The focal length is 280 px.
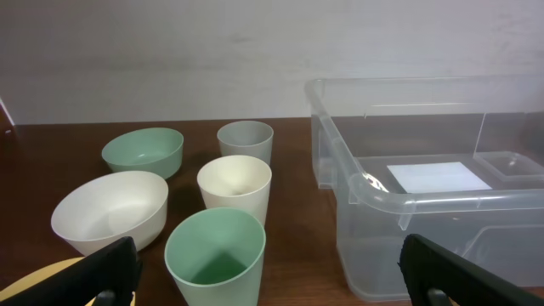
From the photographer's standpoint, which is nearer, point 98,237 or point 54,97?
point 98,237

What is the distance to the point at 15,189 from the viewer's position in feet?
1.361

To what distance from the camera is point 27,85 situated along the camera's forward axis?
22.70 inches

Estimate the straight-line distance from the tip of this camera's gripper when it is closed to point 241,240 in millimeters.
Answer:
171

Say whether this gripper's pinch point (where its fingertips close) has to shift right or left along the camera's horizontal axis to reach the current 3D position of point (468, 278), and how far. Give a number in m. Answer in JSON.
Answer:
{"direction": "right", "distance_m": 0.048}

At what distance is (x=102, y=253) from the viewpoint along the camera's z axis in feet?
0.257

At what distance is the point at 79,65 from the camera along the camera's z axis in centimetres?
55.8

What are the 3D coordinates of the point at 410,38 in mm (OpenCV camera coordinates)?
(276, -230, 548)

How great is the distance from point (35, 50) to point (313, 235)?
2.100 ft

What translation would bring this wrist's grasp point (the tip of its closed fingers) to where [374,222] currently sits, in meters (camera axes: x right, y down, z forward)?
(0.071, 0.014, 0.095)

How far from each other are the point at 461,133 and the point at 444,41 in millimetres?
226

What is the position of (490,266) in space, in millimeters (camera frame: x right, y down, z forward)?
(178, 92, 223)

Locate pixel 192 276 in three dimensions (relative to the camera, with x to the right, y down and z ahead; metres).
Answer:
(-0.072, 0.110, 0.245)

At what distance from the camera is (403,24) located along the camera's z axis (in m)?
0.534

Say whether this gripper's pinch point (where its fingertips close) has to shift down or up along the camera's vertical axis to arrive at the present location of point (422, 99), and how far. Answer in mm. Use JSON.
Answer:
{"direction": "up", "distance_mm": 116}

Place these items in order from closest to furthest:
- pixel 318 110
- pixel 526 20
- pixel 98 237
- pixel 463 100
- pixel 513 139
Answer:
pixel 318 110 → pixel 98 237 → pixel 463 100 → pixel 513 139 → pixel 526 20

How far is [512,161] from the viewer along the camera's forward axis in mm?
447

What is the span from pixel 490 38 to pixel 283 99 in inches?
17.17

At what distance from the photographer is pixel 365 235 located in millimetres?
207

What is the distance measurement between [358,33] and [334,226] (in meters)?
0.393

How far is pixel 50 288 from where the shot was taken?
61 millimetres

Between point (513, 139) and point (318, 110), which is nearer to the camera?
point (318, 110)

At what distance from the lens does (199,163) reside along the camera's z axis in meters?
0.468

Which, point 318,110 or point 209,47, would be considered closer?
point 318,110

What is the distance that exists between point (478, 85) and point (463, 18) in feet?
0.713

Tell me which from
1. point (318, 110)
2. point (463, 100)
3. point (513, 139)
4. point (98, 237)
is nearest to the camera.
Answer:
point (318, 110)

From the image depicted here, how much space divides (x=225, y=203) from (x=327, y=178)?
17.3 centimetres
